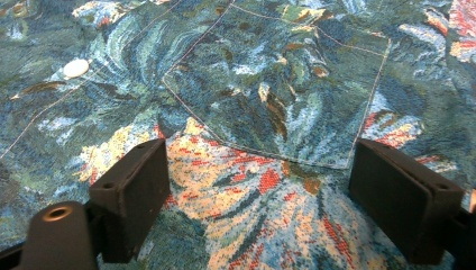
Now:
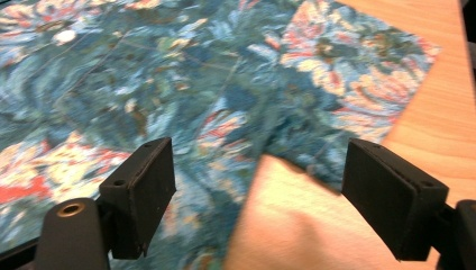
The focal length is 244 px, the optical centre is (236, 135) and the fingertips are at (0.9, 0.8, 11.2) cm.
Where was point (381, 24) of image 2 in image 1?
out of view
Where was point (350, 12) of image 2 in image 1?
out of view
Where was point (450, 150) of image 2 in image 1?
out of view
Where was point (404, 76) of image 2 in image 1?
out of view
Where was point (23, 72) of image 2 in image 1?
[122, 35]
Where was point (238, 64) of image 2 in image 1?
[390, 49]
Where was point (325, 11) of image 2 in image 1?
out of view
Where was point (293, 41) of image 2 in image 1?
[462, 24]
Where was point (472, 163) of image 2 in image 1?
out of view
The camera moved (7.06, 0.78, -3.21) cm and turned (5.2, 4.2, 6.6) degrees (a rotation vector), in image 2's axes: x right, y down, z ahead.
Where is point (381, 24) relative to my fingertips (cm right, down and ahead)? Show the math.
Same point in image 1: out of view, so can't triangulate
Depth ~ 20.1 cm
Right of the camera ~ 12.0 cm
Down from the camera ~ -9.3 cm
From the fingertips = (right, down, depth) - fingertips = (12.0, -9.3, 20.1) - (0.9, 0.8, 11.2) = (11.1, -10.1, 8.9) cm
Would the fingertips close on that exact spot? no
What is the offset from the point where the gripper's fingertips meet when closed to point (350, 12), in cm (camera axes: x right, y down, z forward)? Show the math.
Same point in image 1: out of view, so can't triangulate
Depth ~ 20.8 cm
Right of the camera = (x - centre x) * depth / focal length = (350 - 236) * 20.8 / 244 = 9.7 cm
Down from the camera = (y - centre y) * depth / focal length = (12 - 135) * 20.8 / 244 = -10.5 cm
From the fingertips = (right, down, depth) - fingertips = (9.7, -10.5, 20.8) - (0.9, 0.8, 11.2) = (8.8, -11.3, 9.6) cm
Would the fingertips close on that exact spot? no
